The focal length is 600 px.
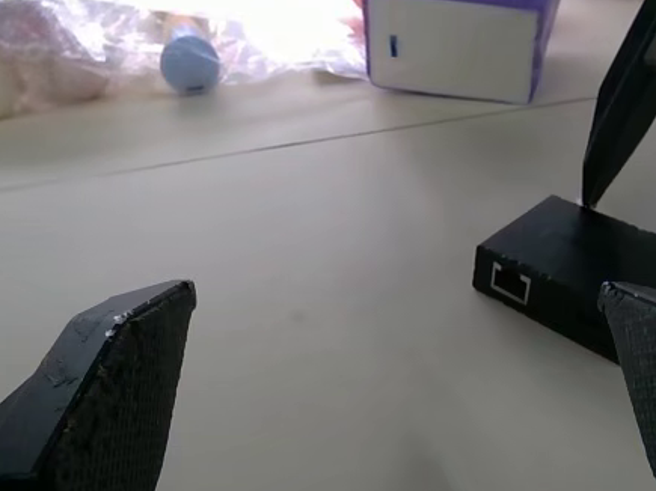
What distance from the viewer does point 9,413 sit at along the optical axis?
0.062 metres

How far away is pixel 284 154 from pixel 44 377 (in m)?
0.230

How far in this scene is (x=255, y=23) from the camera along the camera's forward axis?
13.83 inches

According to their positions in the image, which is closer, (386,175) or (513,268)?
(513,268)

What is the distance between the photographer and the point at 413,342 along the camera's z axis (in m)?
0.180

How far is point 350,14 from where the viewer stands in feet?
1.256

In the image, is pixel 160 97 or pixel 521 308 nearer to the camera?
pixel 521 308

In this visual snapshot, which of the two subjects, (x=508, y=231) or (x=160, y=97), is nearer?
(x=508, y=231)

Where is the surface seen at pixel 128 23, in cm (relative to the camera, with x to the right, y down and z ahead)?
(-11.2, -12.6, 33.9)

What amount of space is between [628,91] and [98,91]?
0.887 ft

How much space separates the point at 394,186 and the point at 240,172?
0.072m

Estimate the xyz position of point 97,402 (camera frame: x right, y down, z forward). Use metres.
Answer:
(-0.025, 0.017, 0.066)

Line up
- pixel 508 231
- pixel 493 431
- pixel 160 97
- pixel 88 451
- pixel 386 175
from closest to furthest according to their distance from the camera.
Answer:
pixel 88 451 < pixel 493 431 < pixel 508 231 < pixel 386 175 < pixel 160 97

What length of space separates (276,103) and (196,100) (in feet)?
0.155

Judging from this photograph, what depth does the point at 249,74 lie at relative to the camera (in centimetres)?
34.3

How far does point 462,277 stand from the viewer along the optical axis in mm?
203

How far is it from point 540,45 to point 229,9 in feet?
0.620

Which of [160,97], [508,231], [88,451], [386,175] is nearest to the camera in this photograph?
[88,451]

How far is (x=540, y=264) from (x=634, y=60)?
7.2 cm

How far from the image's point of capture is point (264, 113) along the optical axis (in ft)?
1.073

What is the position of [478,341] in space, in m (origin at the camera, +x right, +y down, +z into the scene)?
(0.046, 0.029, 0.179)

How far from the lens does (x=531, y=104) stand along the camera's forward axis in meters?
0.315

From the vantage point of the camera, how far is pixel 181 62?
13.07 inches
